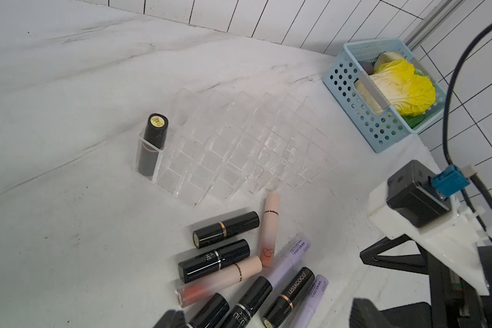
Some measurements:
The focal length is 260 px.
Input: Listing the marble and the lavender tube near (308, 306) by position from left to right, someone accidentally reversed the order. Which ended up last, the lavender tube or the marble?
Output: the marble
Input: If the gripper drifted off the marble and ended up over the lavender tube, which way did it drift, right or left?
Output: right
